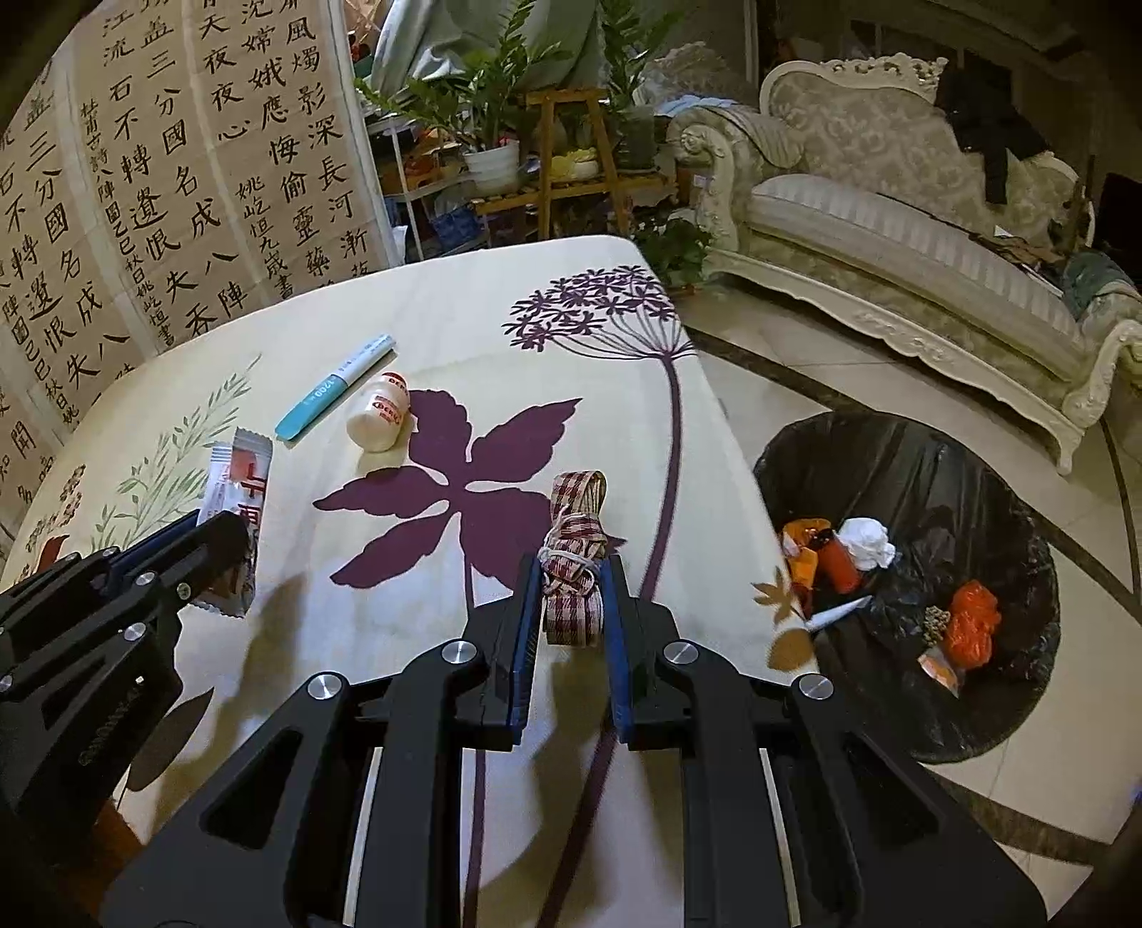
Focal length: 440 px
required jaw opening for the plaid ribbon (inches):
0.7
the black-lined bin/the plaid ribbon farther from lens:
black-lined bin
the black-lined bin located at (913, 462) to the plaid ribbon located at (577, 542) straight line (inches):
12.8
